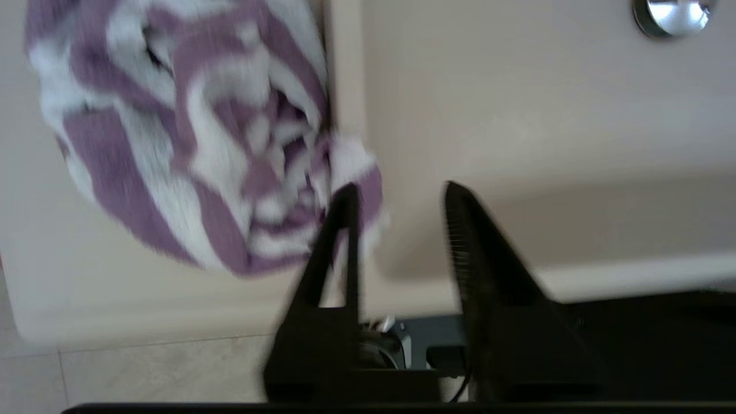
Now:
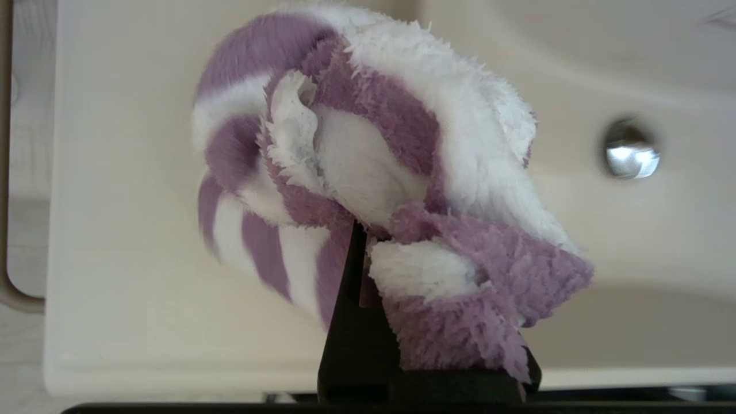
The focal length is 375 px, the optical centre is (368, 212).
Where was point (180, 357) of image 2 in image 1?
[149, 299]
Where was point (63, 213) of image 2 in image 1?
out of view
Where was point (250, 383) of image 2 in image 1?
[230, 322]
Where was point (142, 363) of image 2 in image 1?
[111, 308]
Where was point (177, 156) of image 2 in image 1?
hidden
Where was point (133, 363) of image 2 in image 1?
[102, 309]
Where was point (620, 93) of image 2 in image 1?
out of view
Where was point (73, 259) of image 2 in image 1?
[17, 204]
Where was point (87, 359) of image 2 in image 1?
[55, 308]
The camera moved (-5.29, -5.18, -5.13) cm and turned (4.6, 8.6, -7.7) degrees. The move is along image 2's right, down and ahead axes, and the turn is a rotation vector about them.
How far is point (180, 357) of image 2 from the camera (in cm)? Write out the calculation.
Match in image 1: (149, 299)
Lens distortion: small
Without the rotation = (149, 299) rotated by (-4.6, -8.6, 7.7) degrees = (46, 305)
Parallax in x = 46 − 180 = -134 px
Pixels from centre = 46 − 368 = -322 px
Depth = (focal length × move right − pixels from centre × move ahead) ÷ parallax = (375 × (-5.29) − (-322) × (-5.13)) ÷ (-134) = (-1983.75 − 1651.86) ÷ (-134) = -3635.61 ÷ (-134) = 27.1 cm
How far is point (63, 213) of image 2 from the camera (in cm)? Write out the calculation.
Match in image 1: out of view, so can't triangulate
Estimated depth ≈ 24.7 cm
